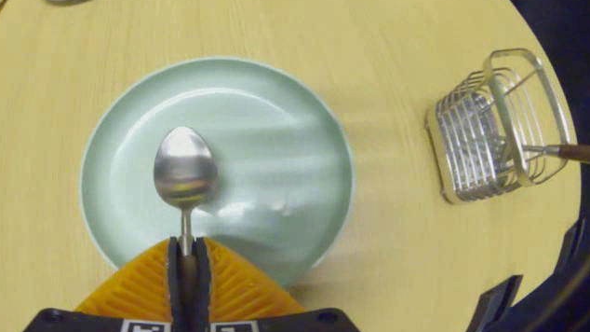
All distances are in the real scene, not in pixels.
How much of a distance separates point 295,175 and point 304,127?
0.142ft

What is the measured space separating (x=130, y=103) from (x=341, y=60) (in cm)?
19.3

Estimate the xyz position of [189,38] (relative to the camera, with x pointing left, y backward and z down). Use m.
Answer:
(0.098, -0.254, -0.142)

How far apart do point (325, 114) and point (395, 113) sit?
72 mm

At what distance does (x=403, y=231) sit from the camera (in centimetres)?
22.7

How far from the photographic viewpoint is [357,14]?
279mm

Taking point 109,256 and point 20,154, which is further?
point 20,154

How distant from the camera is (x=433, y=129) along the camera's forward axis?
23.5cm

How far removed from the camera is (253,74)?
22.9 cm

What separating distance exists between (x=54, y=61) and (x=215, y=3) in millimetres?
201

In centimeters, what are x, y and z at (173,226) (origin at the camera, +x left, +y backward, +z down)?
(8.7, -20.9, 5.4)

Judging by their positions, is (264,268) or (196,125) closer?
(264,268)

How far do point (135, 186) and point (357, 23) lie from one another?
27.6cm

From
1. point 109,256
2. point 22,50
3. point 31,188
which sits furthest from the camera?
point 22,50

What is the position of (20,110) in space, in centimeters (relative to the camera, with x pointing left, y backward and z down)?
(28.6, -21.4, -5.6)

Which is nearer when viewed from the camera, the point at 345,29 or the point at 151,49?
the point at 151,49

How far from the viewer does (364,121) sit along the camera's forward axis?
0.247m

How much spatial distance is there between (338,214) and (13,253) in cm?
29.5

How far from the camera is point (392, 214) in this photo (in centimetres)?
23.0

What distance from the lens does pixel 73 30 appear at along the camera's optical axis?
242 millimetres

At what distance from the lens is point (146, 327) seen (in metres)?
0.065

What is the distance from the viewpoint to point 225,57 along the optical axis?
0.722 feet

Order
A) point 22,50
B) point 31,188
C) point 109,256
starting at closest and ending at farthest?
point 109,256 → point 31,188 → point 22,50
